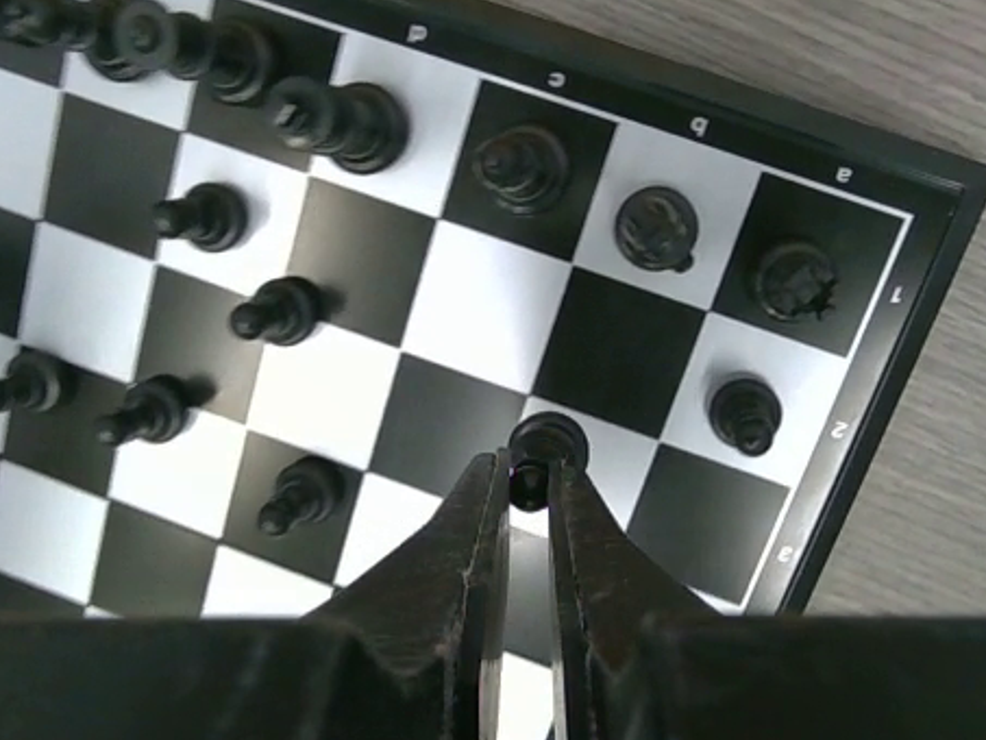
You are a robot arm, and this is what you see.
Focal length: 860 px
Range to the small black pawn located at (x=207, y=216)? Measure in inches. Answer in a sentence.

In camera coordinates, the small black pawn located at (x=207, y=216) has a depth of 7 inches.

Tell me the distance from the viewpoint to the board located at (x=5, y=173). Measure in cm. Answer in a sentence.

The distance between the lens and the board located at (x=5, y=173) is 20 centimetres.

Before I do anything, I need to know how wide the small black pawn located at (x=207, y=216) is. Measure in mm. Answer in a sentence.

Measured across, the small black pawn located at (x=207, y=216) comes to 14 millimetres.

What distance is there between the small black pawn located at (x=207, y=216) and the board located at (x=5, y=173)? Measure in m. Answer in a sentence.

The distance from the small black pawn located at (x=207, y=216) to the board located at (x=5, y=173) is 0.06 metres.

